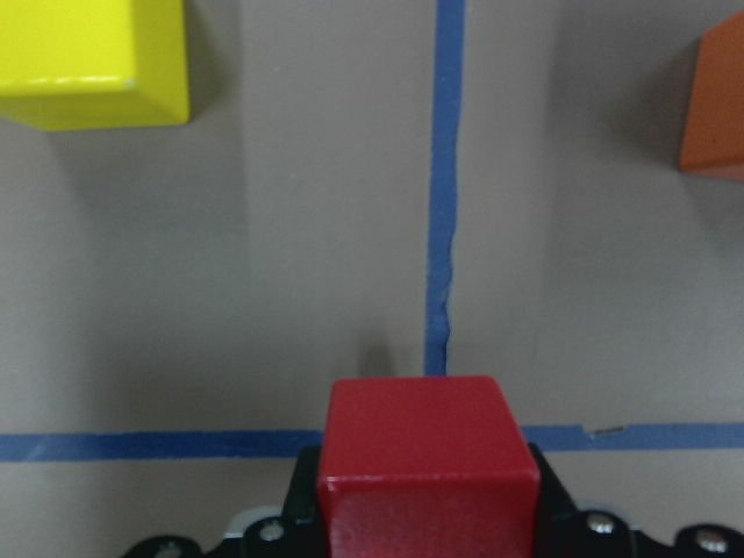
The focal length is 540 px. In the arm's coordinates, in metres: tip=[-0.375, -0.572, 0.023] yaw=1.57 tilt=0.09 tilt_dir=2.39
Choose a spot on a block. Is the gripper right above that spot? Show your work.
Block: at (430, 476)
Going straight down, the gripper lands at: (416, 474)
Error right in the picture ≈ -0.001 m
Error up in the picture ≈ 0.014 m
Picture right, in the arm's axes = (cos(yaw), sin(yaw)) = (cos(1.57), sin(1.57)) = (0.001, 1.000)
Picture up, in the arm's axes = (-sin(yaw), cos(yaw)) = (-1.000, 0.001)
Move = error right × picture right + error up × picture up = -0.001 × (0.001, 1.000) + 0.014 × (-1.000, 0.001) = (-0.014, -0.001) m
New position = tip + move = (-0.375, -0.572) + (-0.014, -0.001) = (-0.389, -0.573) m
Length of the move = √((-0.014)² + (-0.001)²) = 0.014 m
Lined up (within 0.02 m)? 0.014 < 0.02, so yes
